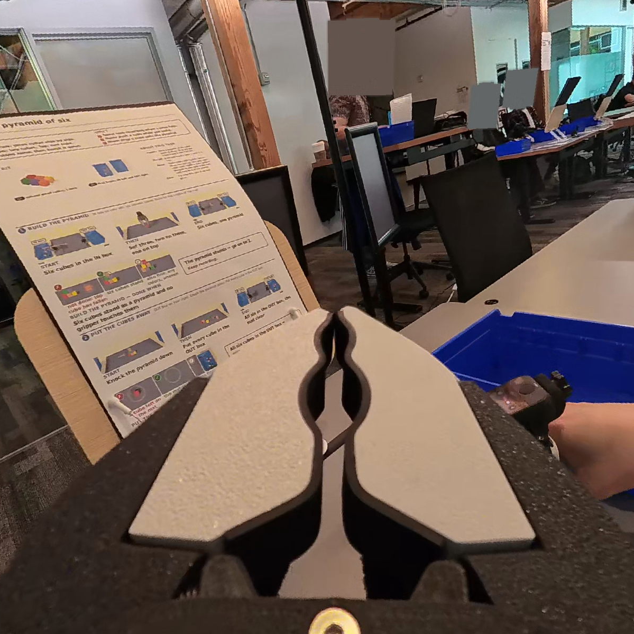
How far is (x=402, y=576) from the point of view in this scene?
7.0cm

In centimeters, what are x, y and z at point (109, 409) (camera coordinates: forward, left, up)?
(45.3, 21.4, -9.7)

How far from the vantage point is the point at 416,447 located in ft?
0.253

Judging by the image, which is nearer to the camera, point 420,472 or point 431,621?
point 431,621

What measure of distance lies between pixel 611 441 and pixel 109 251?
52.4 centimetres

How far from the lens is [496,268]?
1483 mm

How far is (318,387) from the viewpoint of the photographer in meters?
0.101

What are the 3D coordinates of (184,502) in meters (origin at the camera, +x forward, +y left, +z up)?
(0.068, 0.021, -0.030)

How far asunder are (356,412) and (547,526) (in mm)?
45

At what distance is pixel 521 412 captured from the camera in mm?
326

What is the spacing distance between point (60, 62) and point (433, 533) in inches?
175.31

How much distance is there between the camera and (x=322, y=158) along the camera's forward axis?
3.090 metres

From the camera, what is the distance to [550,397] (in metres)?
0.326

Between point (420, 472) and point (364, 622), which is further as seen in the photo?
point (420, 472)

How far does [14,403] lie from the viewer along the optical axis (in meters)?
3.216

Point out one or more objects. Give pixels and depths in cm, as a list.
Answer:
- blue bin [601, 358]: 59.2 cm
- instruction board [117, 248]: 49.9 cm
